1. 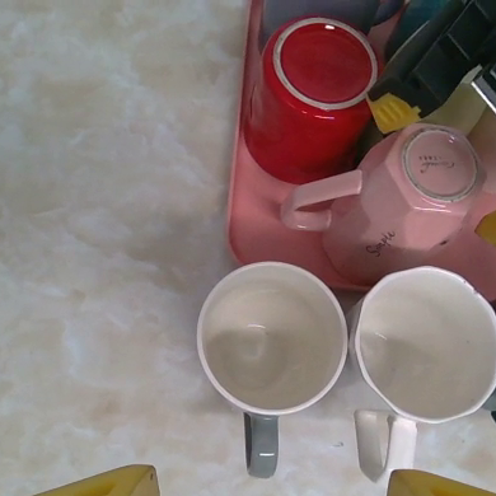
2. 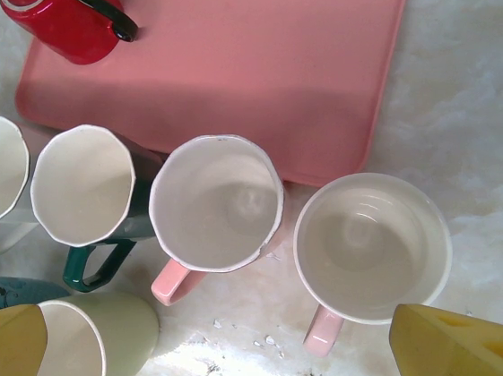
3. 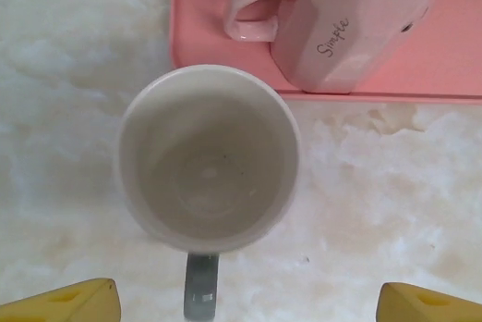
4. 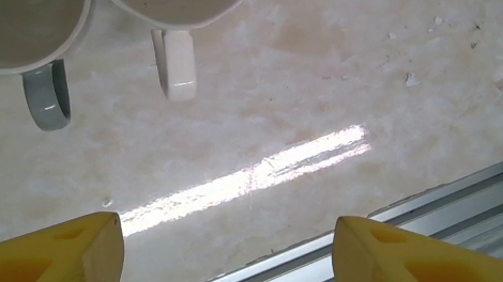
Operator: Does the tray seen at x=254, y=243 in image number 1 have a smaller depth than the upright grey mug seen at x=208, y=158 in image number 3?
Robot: no
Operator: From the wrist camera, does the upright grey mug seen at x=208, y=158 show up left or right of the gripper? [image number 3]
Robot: left
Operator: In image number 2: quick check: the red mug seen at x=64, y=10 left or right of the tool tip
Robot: left
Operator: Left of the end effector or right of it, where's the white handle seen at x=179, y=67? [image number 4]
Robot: left
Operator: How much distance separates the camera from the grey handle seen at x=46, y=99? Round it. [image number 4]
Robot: 8 in
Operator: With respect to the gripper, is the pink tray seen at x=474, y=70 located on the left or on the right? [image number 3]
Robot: right
